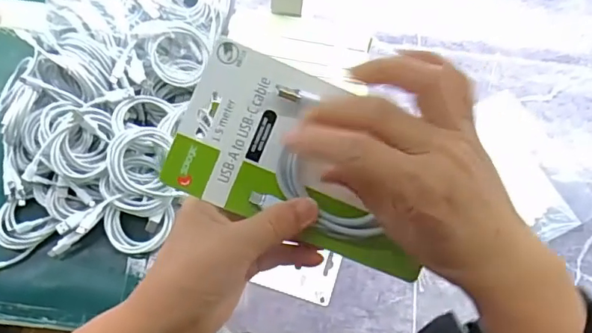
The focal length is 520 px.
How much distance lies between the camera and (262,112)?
1.087 ft

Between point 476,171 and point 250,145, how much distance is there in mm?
138

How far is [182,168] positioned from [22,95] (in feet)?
1.38

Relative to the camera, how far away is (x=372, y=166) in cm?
26.5

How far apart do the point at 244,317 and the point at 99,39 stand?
39.0 cm

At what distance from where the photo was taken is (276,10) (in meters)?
0.66

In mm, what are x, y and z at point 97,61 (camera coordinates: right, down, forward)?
(-248, -131, 653)

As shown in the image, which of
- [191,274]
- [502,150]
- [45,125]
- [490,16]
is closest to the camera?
[191,274]

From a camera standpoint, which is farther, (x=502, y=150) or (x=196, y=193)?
(x=502, y=150)

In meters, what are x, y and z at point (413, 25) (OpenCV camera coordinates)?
(0.177, -0.212, 0.787)

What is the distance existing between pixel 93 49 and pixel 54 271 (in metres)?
0.28

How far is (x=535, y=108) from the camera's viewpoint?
0.75 meters

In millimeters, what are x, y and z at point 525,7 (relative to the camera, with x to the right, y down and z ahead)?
(356, -247, 812)

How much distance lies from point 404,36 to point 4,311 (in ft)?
2.13

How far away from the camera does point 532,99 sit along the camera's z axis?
2.485 feet

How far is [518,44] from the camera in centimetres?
79.9

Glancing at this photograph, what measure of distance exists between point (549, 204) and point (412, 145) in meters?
0.51

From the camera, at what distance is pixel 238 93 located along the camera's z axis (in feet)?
1.08

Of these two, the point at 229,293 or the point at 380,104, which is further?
the point at 229,293

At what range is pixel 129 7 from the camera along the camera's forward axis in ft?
2.20

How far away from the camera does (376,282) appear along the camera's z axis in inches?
25.78

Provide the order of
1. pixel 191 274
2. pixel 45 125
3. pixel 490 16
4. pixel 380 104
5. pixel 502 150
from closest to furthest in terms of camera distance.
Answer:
1. pixel 380 104
2. pixel 191 274
3. pixel 45 125
4. pixel 502 150
5. pixel 490 16

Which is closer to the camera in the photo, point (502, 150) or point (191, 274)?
point (191, 274)
